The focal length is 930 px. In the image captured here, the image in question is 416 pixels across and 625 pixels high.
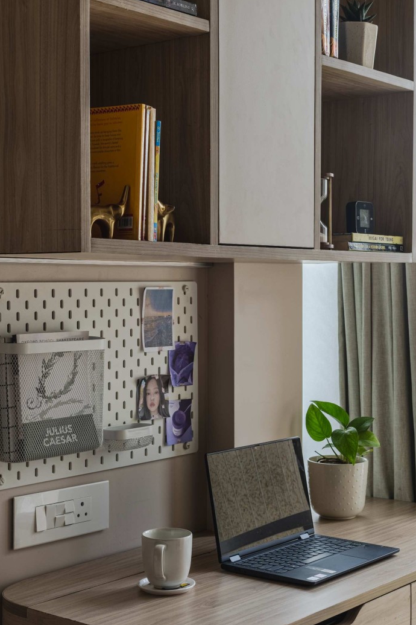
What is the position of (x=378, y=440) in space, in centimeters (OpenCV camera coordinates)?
(44, 33, 239)

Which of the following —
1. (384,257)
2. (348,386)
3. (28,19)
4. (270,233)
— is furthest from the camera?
(348,386)

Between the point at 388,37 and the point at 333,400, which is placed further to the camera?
the point at 333,400

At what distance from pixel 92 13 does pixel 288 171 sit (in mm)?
522

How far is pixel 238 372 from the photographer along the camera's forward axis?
2.13m

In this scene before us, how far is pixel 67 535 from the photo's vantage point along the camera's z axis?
1837 millimetres

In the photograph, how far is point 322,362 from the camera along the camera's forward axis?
2570mm

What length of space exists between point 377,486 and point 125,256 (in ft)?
3.68

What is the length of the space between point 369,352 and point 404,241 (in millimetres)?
430

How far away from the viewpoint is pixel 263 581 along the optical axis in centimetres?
172

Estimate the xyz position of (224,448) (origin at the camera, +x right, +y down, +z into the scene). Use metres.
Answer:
(0.04, 0.32, 2.16)

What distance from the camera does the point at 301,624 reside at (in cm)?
151

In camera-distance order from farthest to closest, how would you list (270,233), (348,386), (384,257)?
(348,386) > (384,257) > (270,233)

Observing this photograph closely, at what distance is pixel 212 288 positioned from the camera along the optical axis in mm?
2161

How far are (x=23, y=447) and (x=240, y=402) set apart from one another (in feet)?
2.04

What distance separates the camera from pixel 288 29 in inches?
71.7

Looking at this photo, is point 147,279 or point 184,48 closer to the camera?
point 184,48

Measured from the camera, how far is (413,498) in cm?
241

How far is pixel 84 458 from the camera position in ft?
6.15

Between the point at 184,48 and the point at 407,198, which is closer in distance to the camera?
the point at 184,48

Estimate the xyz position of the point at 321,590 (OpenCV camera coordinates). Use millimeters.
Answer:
(201, 493, 1640)

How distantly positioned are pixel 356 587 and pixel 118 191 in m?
0.82

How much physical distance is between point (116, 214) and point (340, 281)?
1.16 m
